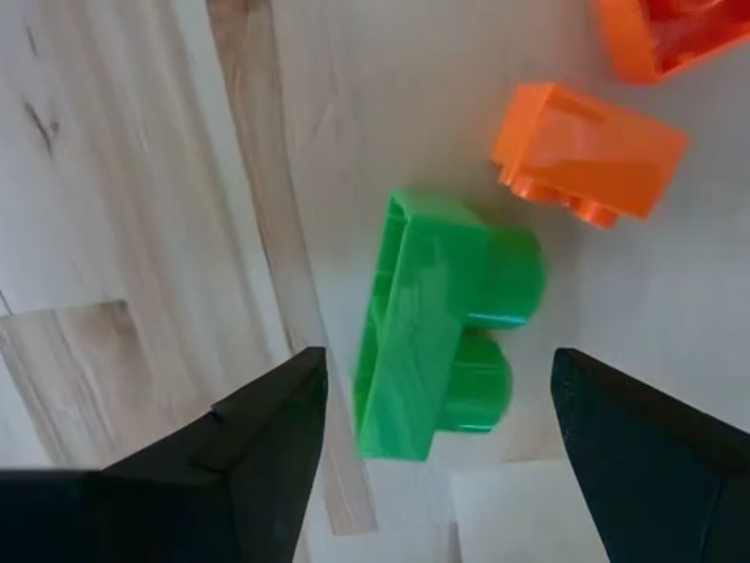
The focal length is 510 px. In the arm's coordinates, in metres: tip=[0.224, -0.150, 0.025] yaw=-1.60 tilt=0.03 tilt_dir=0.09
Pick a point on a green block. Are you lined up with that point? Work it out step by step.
Green block: pixel (439, 330)
Going straight down, the gripper lands at: (447, 352)
Gap right in the picture ≈ -0.002 m
Gap up in the picture ≈ 0.006 m
Picture right, in the arm's axes = (cos(yaw), sin(yaw)) = (cos(-1.60), sin(-1.60)) = (-0.029, -1.000)
Picture up, in the arm's axes = (-sin(yaw), cos(yaw)) = (1.000, -0.029)
Move = gap right · picture right + gap up · picture up = -0.002 · (-0.029, -1.000) + 0.006 · (1.000, -0.029) = (0.006, 0.002) m
Goal = tip + move = (0.224, -0.150) + (0.006, 0.002) = (0.230, -0.148) m
Length of the move = √(0.006² + 0.002²) = 0.006 m
Lined up (within 0.02 m)? 0.006 < 0.02, so yes
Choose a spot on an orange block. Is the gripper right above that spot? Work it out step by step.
Orange block: pixel (588, 150)
Going straight down, the gripper lands at: (447, 352)
Gap right in the picture ≈ 0.028 m
Gap up in the picture ≈ 0.046 m
Picture right, in the arm's axes = (cos(yaw), sin(yaw)) = (cos(-1.60), sin(-1.60)) = (-0.029, -1.000)
Picture up, in the arm's axes = (-sin(yaw), cos(yaw)) = (1.000, -0.029)
Move = gap right · picture right + gap up · picture up = 0.028 · (-0.029, -1.000) + 0.046 · (1.000, -0.029) = (0.045, -0.029) m
Goal = tip + move = (0.224, -0.150) + (0.045, -0.029) = (0.269, -0.179) m
Length of the move = √(0.045² + (-0.029)²) = 0.054 m
Lined up (within 0.02 m)? 0.054 ≥ 0.02, so no
